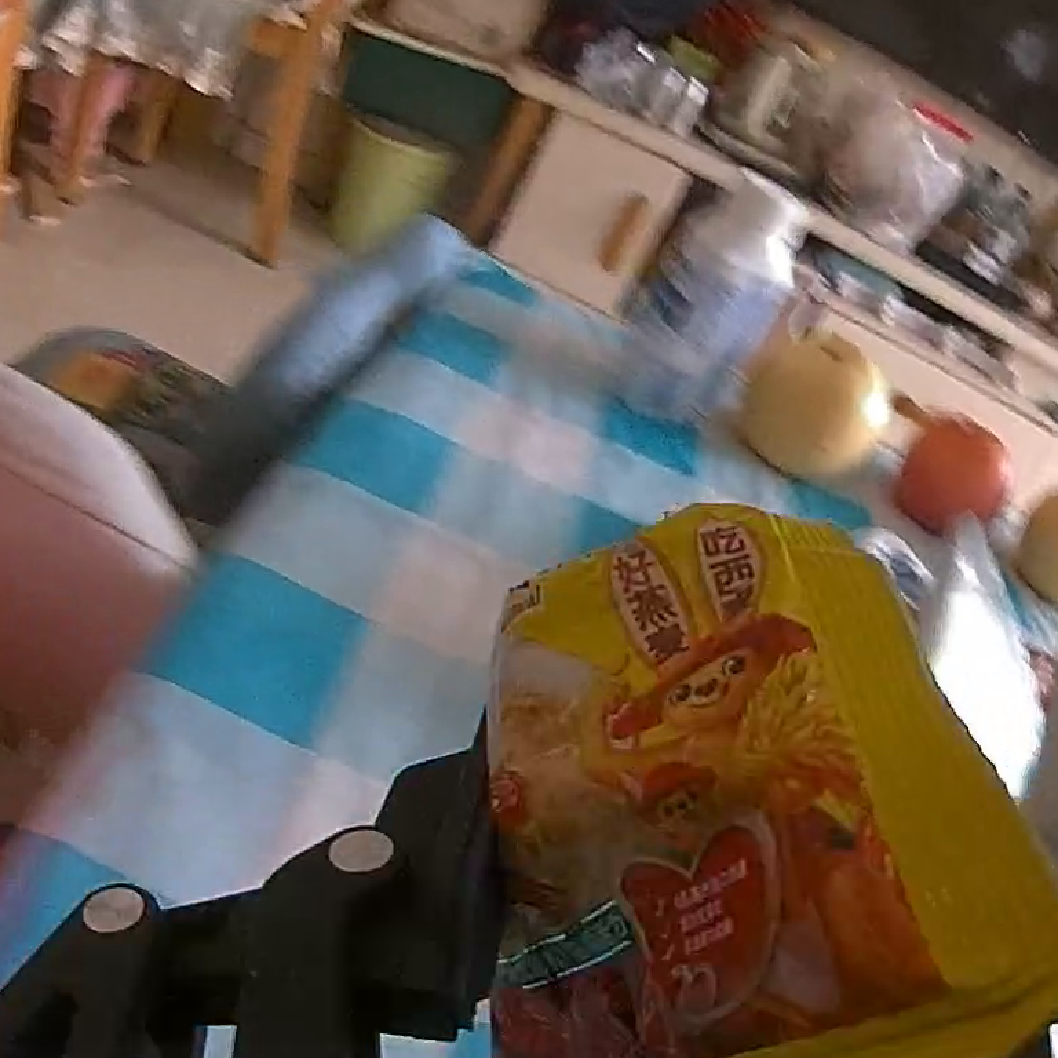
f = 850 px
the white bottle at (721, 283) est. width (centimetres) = 6.8
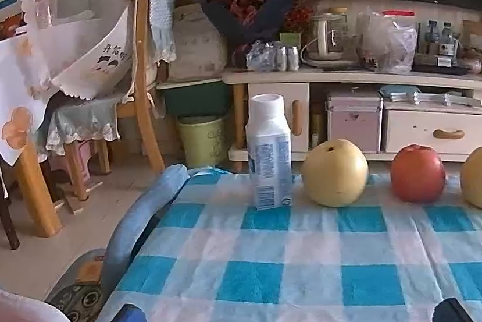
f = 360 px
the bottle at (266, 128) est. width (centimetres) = 4.7
